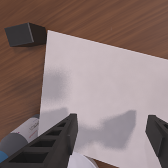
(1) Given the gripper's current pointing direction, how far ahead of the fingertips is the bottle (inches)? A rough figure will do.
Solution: 2 inches
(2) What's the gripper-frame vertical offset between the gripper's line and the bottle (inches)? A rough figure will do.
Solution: down: 3 inches
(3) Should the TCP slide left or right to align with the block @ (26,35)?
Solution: left
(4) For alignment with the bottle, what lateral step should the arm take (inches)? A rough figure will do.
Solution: left: 6 inches
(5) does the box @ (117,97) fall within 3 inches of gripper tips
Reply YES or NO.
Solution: YES
